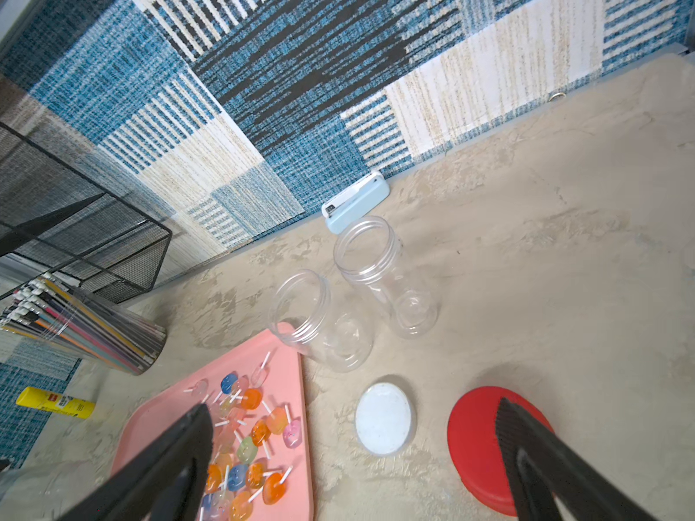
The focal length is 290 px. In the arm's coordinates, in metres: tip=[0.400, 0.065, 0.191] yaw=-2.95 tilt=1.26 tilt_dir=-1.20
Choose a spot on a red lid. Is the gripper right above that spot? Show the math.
Red lid: pixel (481, 446)
Going straight down, the gripper lands at: (466, 488)
Offset right in the picture: about 0.015 m
Offset up in the picture: about 0.020 m
Picture right, in the arm's axes = (cos(yaw), sin(yaw)) = (cos(-2.95), sin(-2.95)) = (-0.982, -0.190)
Picture up, in the arm's axes = (-sin(yaw), cos(yaw)) = (0.190, -0.982)
Move = offset right * picture right + offset up * picture up = 0.015 * (-0.982, -0.190) + 0.020 * (0.190, -0.982) = (-0.011, -0.022) m
Goal = tip + move = (0.400, 0.065) + (-0.011, -0.022) = (0.389, 0.043) m
Length of the move = sqrt((-0.011)^2 + (-0.022)^2) = 0.025 m
Lined up (within 0.02 m)? 0.025 >= 0.02, so no
